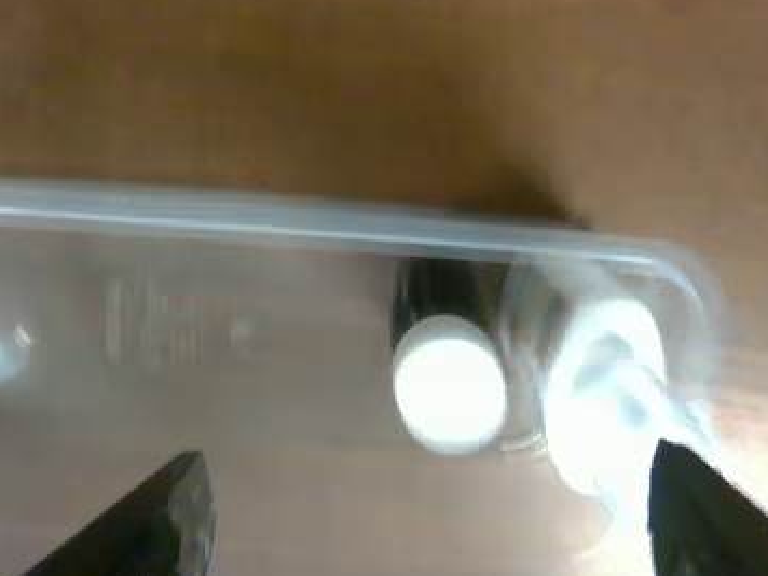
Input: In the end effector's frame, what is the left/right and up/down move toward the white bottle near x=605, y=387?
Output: Aligning the claw with the white bottle near x=605, y=387 in the gripper frame takes 5.4 cm right and 4.5 cm down.
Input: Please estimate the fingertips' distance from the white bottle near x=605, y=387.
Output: Distance from the fingertips to the white bottle near x=605, y=387: 10.8 cm.
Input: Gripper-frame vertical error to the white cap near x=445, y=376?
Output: The TCP, moving up or down in gripper coordinates to center on the white cap near x=445, y=376, needs to go 4.2 cm down.
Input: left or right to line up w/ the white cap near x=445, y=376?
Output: Measured against the claw, the white cap near x=445, y=376 lies right.
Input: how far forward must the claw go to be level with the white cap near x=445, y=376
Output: Projected onto the approach axis, the distance from the fingertips to the white cap near x=445, y=376 comes to 8.3 cm.
